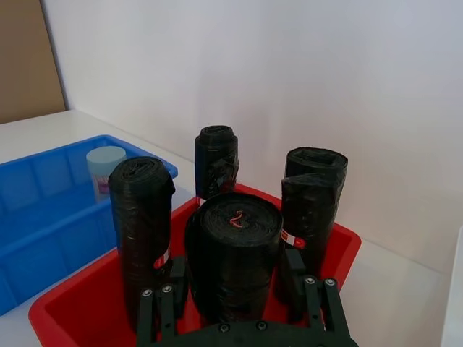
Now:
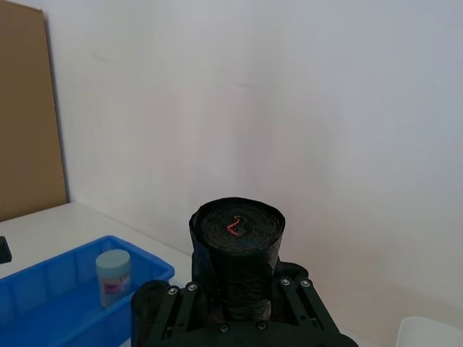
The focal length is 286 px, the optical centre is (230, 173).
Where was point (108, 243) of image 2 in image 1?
[104, 142]
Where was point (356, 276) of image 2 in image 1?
[392, 182]
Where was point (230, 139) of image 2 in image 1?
[247, 10]
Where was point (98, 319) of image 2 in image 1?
[85, 213]
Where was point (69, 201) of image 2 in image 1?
[67, 109]
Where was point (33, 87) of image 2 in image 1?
out of view
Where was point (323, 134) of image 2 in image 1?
out of view
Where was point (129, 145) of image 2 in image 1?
[126, 34]
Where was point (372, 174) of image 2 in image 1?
[441, 42]
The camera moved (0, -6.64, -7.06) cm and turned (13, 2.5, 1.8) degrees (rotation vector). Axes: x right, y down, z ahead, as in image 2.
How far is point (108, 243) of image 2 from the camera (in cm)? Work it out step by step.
In image 1: (104, 142)
Lens distortion: small
With the camera's turn undone = (104, 142) rotated by (-13, -2.5, -1.8) degrees = (88, 211)
Parallax in y = 211 - 243 = -32 px
Pixels from centre = 211 - 173 = 38 px
Depth = (focal length · move down - pixels from centre · move ahead) / parallax = (286 · (-6.64) - 38 · (-7.06)) / (-32) = (-1899.04 - (-268.28)) / (-32) = -1630.76 / (-32) = 51.0 cm
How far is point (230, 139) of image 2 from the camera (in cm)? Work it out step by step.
In image 1: (247, 10)
Lens distortion: small
With the camera's turn undone = (247, 10) rotated by (-13, -2.5, -1.8) degrees = (230, 87)
Parallax in y = 87 - 139 = -52 px
Pixels from centre = 87 - 173 = -86 px
Depth = (focal length · move down - pixels from centre · move ahead) / parallax = (286 · (-6.64) - (-86) · (-7.06)) / (-52) = (-1899.04 - 607.16) / (-52) = -2506.2 / (-52) = 48.2 cm
